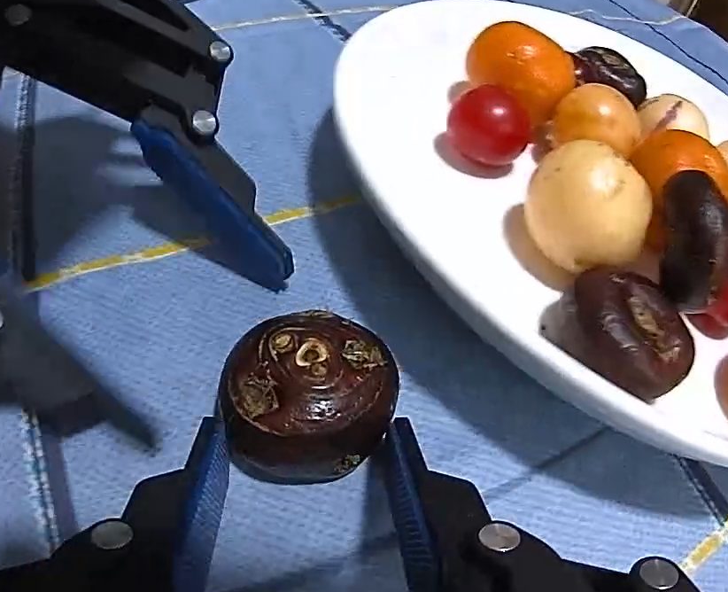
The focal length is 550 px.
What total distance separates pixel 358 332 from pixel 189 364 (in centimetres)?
4.9

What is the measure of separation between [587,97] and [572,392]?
12.3 cm

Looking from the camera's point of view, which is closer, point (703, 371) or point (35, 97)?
point (703, 371)

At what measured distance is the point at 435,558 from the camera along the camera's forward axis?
0.256 feet

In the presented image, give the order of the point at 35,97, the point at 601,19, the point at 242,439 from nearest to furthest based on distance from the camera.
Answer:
the point at 242,439 < the point at 35,97 < the point at 601,19

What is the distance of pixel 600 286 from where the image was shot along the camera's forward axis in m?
0.141

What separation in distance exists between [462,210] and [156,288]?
0.104 metres

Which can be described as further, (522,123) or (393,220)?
(522,123)

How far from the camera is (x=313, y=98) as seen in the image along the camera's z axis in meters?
0.233

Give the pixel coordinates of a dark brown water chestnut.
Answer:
(307,395)

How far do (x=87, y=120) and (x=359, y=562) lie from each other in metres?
0.205

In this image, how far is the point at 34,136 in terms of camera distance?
197 mm

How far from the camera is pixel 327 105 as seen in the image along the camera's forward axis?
0.757 ft

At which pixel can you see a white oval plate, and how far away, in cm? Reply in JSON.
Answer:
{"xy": [394, 188], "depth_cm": 13.9}

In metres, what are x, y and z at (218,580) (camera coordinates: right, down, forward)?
(-0.032, 0.065, 0.109)

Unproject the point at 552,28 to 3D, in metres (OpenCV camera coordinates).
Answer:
(0.106, -0.145, 0.262)

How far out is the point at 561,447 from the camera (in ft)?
0.466

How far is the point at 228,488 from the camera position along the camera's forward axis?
123 mm

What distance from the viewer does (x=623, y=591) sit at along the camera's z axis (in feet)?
0.227
